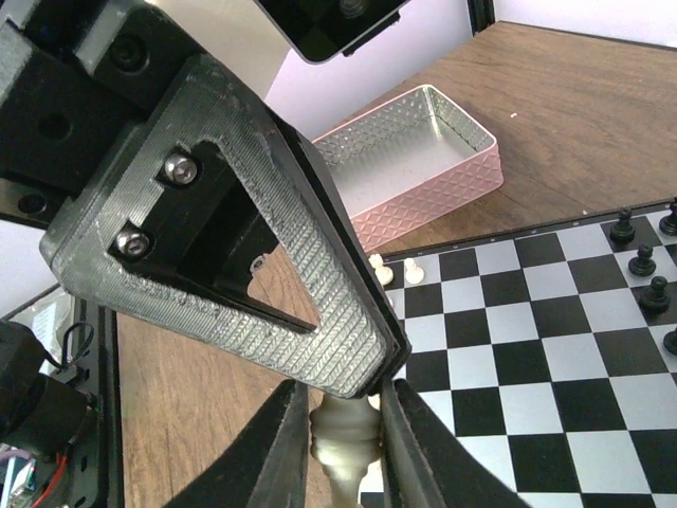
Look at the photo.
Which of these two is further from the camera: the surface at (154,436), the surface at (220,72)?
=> the surface at (154,436)
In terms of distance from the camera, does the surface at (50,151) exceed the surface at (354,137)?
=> nope
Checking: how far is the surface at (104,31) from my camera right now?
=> 83 millimetres
